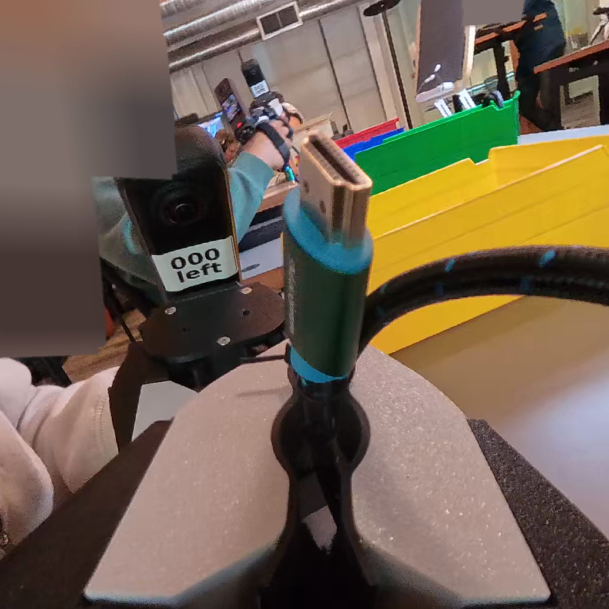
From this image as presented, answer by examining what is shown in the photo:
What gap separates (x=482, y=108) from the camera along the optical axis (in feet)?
2.672

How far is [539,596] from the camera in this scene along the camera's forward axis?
0.058 m

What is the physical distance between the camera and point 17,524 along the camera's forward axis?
9.28 inches

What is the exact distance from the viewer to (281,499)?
7.4 cm

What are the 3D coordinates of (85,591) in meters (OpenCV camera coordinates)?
(-0.030, 0.039, 0.060)

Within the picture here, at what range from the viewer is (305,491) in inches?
9.40

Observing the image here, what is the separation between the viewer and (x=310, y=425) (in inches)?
4.02

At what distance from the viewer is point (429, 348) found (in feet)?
1.295

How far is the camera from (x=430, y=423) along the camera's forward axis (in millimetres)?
91

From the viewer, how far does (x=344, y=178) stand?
0.217 feet

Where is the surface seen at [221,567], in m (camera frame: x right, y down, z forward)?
(-0.012, 0.038, 0.063)
